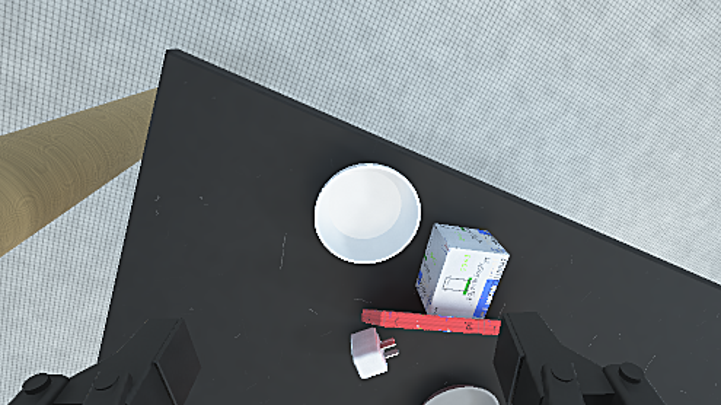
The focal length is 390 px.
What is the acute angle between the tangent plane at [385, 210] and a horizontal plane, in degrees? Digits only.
0
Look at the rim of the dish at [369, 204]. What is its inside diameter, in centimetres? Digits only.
8.4
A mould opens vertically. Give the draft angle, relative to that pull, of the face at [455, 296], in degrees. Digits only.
90
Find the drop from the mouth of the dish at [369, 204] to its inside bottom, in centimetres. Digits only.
2.4
